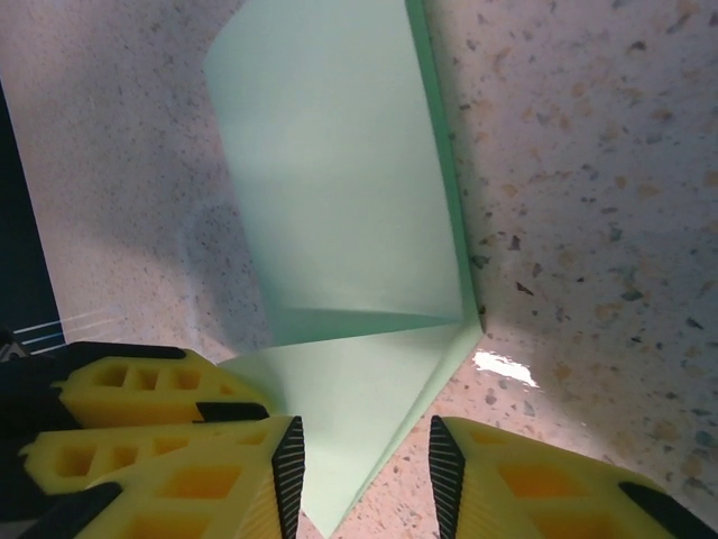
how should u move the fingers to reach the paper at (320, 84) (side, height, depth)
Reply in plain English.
Move the gripper 13 millimeters to the left, 65 millimeters up and 68 millimeters forward.
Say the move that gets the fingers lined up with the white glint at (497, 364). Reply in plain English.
Jog 31 millimeters to the right and 6 millimeters up.
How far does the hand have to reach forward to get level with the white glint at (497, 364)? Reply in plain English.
Roughly 17 millimeters ahead of the tips.
